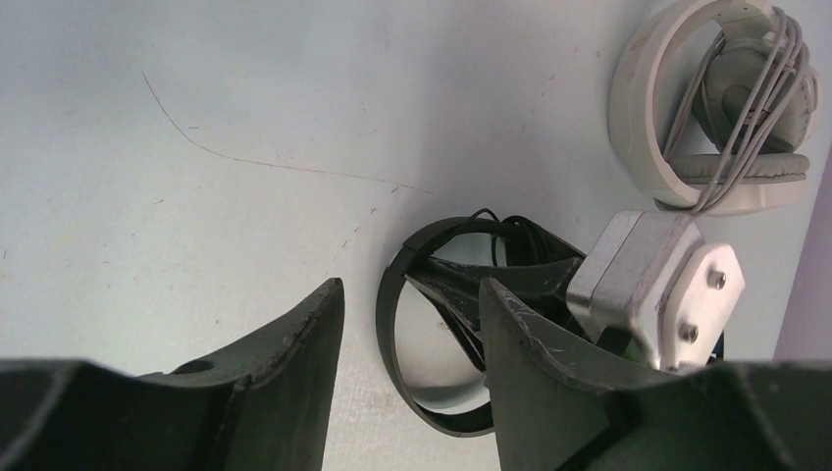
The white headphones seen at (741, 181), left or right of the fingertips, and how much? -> 26.6cm right.
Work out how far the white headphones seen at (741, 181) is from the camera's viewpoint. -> 34.0cm.
